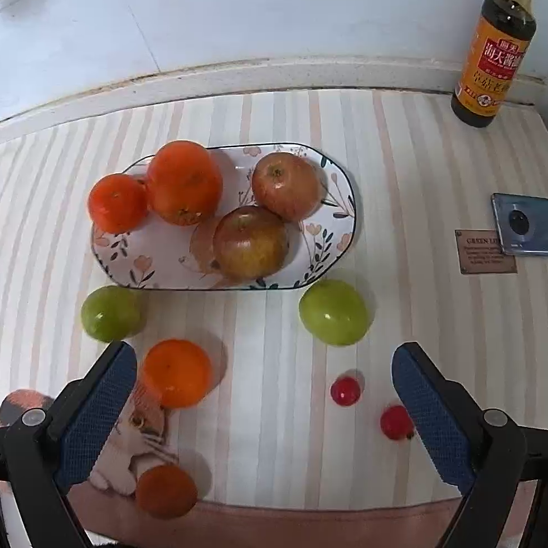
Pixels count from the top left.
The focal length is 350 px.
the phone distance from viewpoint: 30.1 cm
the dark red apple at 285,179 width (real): 6.4 cm
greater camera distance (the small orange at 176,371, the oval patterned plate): The oval patterned plate
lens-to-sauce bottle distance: 22.5 cm
